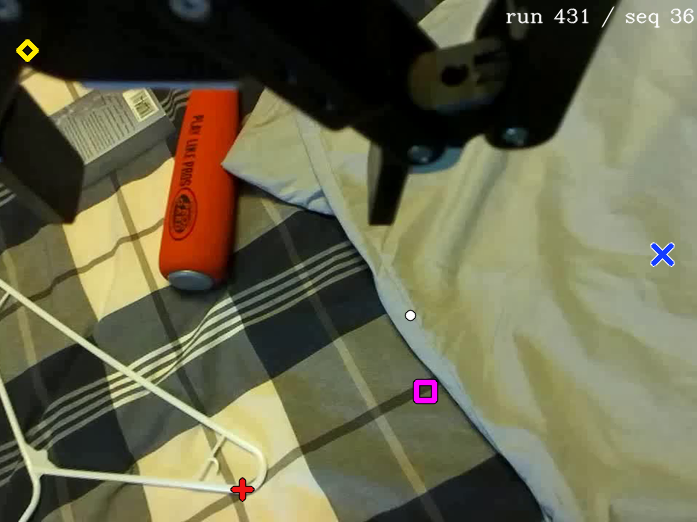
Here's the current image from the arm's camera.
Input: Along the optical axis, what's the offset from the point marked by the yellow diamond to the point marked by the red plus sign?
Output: 41 centimeters.
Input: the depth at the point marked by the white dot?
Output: 50 centimeters.
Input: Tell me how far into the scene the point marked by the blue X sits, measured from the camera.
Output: 51 centimeters.
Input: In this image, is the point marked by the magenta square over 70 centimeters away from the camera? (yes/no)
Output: No.
